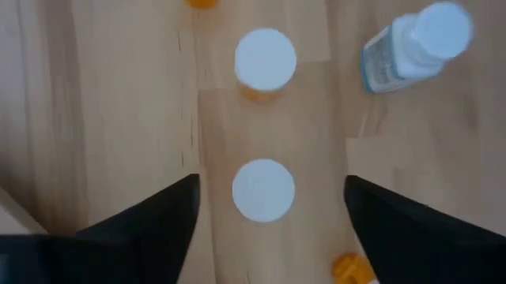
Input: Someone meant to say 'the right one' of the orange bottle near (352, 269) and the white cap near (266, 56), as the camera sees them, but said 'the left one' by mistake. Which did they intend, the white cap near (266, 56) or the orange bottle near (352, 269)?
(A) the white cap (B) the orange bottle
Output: (B) the orange bottle
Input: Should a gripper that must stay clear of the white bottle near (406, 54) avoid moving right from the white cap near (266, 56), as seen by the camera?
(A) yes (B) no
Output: (A) yes
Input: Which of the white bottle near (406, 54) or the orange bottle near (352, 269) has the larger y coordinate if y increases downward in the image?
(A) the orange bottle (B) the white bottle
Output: (A) the orange bottle
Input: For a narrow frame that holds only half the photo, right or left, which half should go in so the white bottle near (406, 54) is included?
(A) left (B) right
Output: (B) right
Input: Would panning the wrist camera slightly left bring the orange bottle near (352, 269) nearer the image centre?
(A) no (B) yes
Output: (A) no
